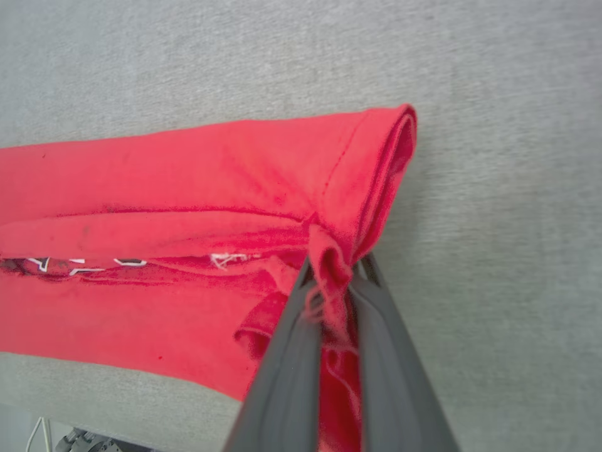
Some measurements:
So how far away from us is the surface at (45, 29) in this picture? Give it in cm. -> approximately 28.1 centimeters
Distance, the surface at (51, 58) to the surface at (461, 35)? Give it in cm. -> approximately 31.4 centimeters
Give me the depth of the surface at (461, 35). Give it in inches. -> approximately 5.2 inches
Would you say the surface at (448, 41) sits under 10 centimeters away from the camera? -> no
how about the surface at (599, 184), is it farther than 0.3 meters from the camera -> no
